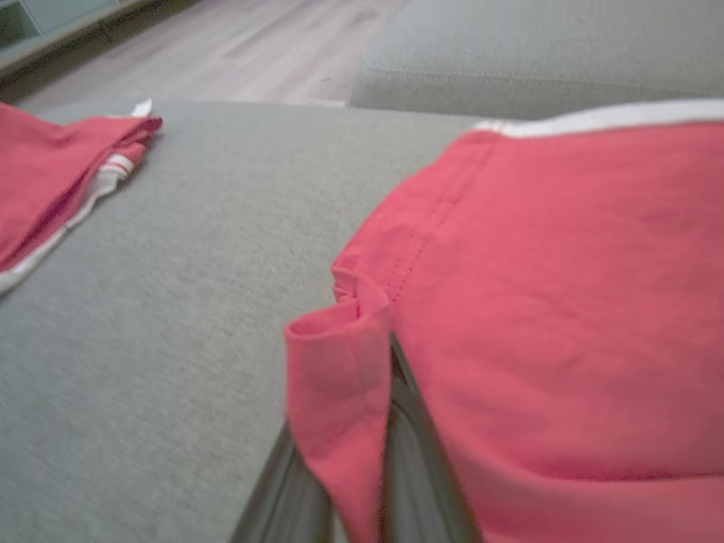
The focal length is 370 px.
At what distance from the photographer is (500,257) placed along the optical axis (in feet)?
0.516

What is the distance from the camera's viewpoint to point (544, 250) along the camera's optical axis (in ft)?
0.505

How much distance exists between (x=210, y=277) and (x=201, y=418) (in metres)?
0.076

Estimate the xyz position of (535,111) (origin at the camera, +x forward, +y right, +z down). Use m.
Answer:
(0.430, 0.193, -0.178)

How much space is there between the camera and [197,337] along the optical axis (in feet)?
0.547

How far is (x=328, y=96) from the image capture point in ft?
3.983

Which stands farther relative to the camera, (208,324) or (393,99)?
(393,99)

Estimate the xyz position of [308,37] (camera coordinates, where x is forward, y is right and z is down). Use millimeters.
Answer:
(1642, -226, -992)

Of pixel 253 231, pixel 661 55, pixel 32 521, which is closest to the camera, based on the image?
pixel 32 521

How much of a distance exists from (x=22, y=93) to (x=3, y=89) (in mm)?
214

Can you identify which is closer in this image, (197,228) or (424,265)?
(424,265)

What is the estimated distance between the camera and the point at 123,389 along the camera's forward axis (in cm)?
15.5

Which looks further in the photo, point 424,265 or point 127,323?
point 127,323

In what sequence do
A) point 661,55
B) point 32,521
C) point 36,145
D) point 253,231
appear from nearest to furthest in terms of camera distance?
1. point 32,521
2. point 253,231
3. point 36,145
4. point 661,55

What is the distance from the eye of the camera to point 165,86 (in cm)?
147.4

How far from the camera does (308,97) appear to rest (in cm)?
124.6

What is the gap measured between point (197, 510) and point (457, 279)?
12.9 cm

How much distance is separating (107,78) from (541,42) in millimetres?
1867

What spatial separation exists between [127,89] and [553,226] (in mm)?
1840

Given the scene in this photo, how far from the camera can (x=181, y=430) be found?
14.0 centimetres

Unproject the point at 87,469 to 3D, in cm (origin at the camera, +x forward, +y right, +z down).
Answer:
(13.5, -10.7, 7.7)

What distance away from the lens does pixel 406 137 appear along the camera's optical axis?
0.274 meters

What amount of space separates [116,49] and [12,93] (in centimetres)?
52.5
